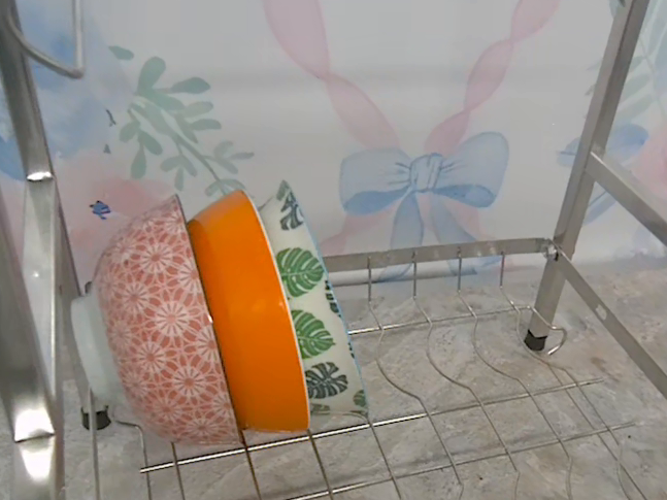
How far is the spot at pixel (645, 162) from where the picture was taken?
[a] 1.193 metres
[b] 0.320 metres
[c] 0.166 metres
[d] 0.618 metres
d
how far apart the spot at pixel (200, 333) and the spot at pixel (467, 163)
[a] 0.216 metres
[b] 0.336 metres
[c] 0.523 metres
b
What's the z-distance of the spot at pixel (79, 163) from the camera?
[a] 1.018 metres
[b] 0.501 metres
b
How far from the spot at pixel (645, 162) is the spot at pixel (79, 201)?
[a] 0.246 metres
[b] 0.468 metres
b
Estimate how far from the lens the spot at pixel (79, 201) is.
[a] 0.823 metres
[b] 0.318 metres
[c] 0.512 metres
c
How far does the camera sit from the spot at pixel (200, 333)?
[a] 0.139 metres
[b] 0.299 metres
b
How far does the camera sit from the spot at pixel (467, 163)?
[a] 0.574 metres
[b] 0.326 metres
a
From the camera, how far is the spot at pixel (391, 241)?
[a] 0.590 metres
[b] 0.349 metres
a
